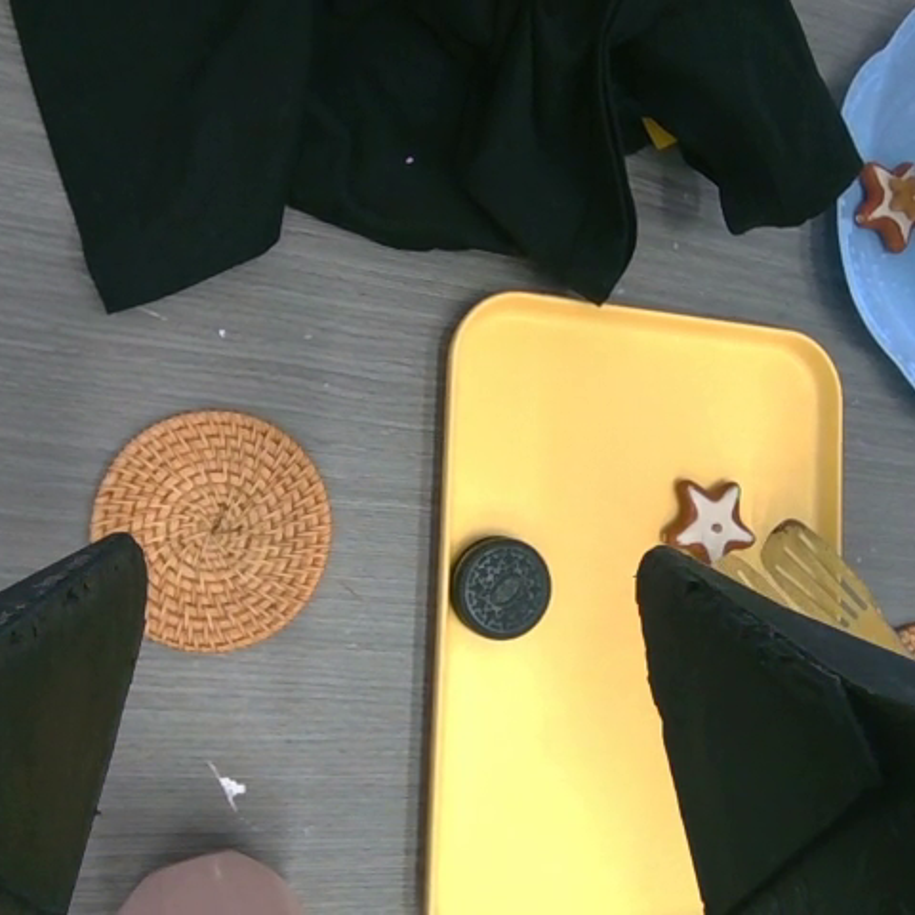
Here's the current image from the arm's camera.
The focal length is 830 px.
Measured at the fingertips, my distance to the dark round cookie seen at 502,586 is 22.2 cm.
The approach-axis offset between the TCP and the star cookie seen at 711,519 is 15.5 cm.
Lining my fingers up with the star cookie seen at 711,519 takes a sideways move of 15.5 cm to the right.
